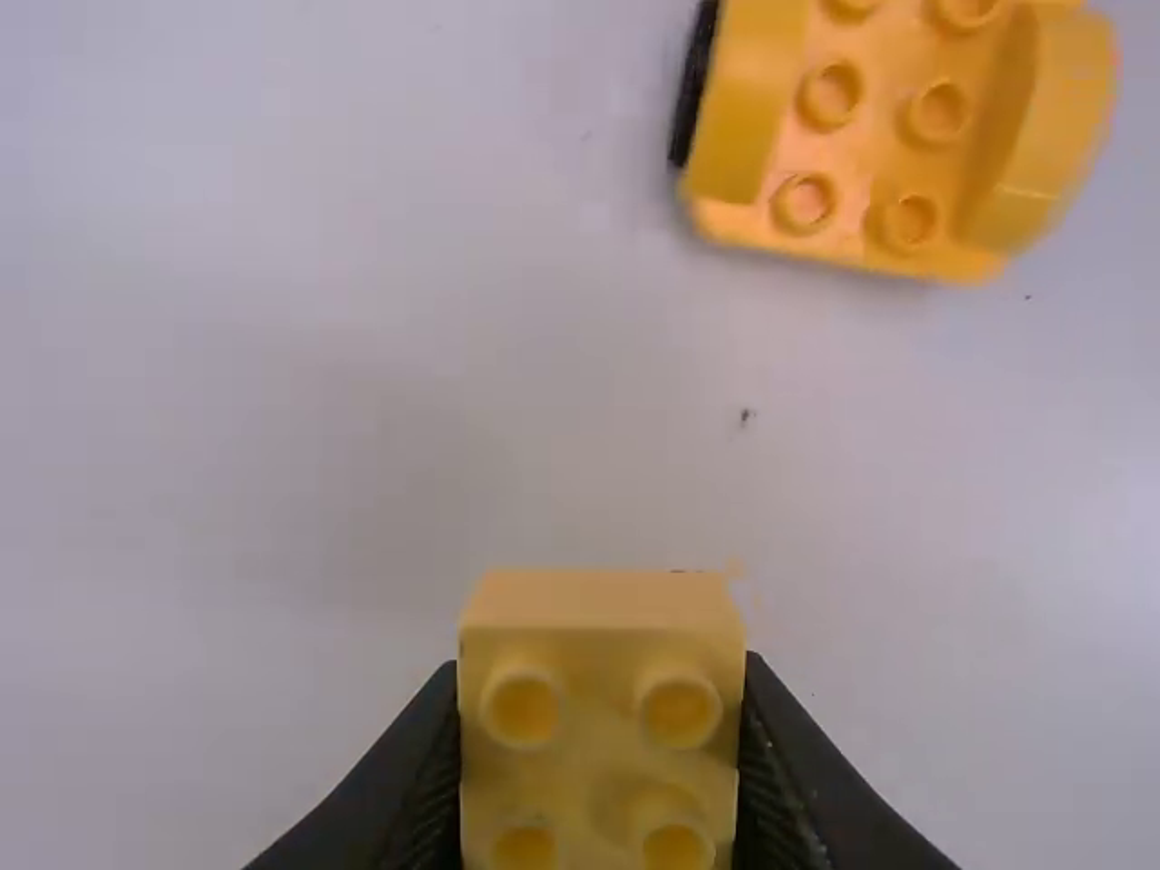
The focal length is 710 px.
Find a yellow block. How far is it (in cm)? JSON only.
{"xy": [903, 136], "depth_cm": 10.8}
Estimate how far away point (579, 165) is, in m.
0.130
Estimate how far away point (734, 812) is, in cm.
8.1
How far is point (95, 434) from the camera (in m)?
0.144
